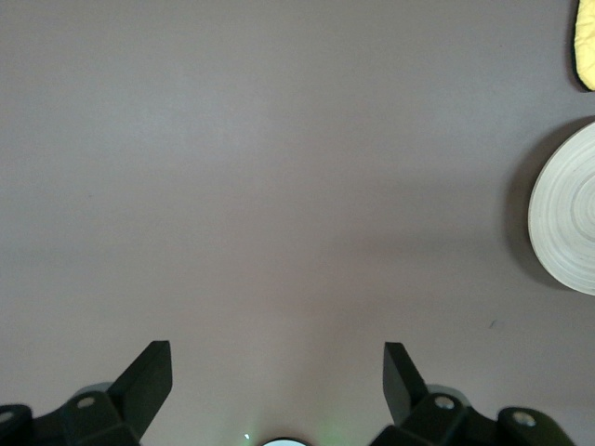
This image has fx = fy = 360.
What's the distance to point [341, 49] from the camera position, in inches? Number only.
22.0
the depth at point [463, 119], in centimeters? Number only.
57.9
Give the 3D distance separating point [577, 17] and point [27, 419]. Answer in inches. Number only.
29.6
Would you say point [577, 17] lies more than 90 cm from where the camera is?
No
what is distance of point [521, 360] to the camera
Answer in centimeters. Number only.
66.8
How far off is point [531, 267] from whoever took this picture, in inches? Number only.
24.8
